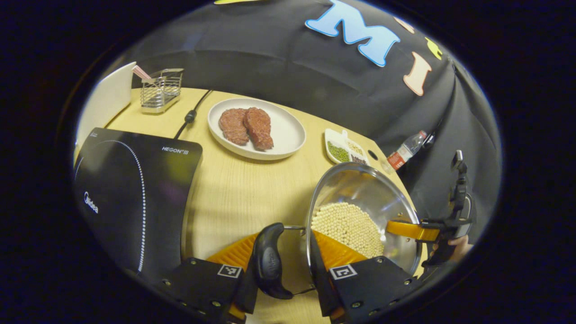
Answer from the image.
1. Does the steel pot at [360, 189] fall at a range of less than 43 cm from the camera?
Yes
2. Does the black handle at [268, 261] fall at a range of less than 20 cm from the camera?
Yes
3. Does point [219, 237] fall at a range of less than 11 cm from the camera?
No
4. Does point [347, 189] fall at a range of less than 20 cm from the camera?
No
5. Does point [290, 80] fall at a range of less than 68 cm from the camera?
Yes
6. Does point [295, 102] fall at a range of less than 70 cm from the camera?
Yes
